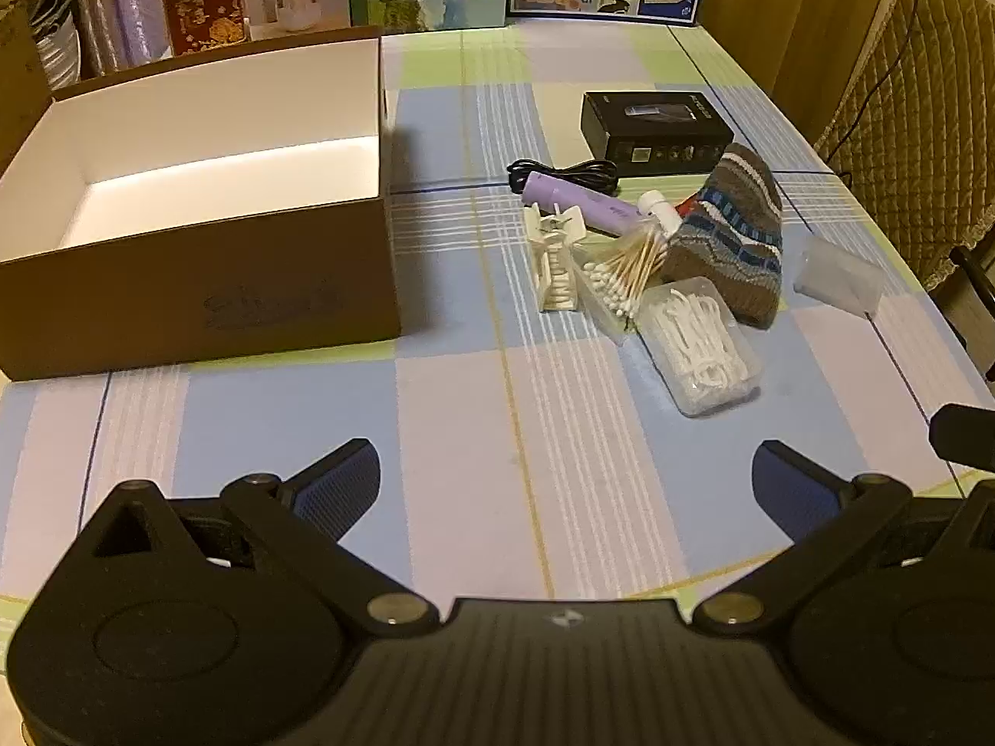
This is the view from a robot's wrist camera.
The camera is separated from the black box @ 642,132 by 0.48m.
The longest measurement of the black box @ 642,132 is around 0.14m.
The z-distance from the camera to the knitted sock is 0.42m.
